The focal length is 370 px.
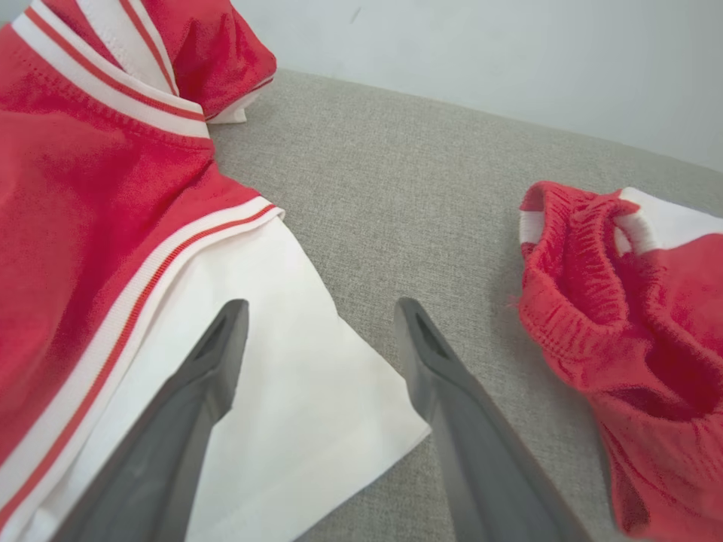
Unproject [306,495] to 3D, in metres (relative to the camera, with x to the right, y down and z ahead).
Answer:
(-0.018, 0.073, 0.119)

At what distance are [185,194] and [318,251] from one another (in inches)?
2.60

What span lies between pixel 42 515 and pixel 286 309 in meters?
0.099

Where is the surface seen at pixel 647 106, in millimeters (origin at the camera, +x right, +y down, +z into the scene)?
(306, -176, 407)

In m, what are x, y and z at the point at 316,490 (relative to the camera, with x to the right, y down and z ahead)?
(-0.015, 0.072, 0.121)

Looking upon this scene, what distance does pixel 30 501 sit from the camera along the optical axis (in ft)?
0.321

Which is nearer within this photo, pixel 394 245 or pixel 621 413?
pixel 621 413

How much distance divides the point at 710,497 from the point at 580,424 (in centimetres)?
4.2

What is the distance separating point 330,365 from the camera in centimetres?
14.3

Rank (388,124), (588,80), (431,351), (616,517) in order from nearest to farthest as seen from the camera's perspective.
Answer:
1. (431,351)
2. (616,517)
3. (388,124)
4. (588,80)

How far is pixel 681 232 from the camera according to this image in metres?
0.177

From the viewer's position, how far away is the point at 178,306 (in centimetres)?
13.8

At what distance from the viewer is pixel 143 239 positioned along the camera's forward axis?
14.5cm

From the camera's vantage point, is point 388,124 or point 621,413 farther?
point 388,124

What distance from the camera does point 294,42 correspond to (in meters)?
0.415

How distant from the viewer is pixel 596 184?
10.00 inches

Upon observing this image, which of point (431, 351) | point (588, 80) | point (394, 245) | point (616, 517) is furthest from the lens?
point (588, 80)

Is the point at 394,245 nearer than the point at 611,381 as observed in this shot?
No

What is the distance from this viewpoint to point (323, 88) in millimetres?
280

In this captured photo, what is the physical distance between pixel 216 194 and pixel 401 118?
0.509ft

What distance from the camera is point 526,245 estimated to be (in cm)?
18.1

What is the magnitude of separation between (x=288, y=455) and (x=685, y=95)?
512mm

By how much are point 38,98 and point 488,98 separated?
0.426 meters
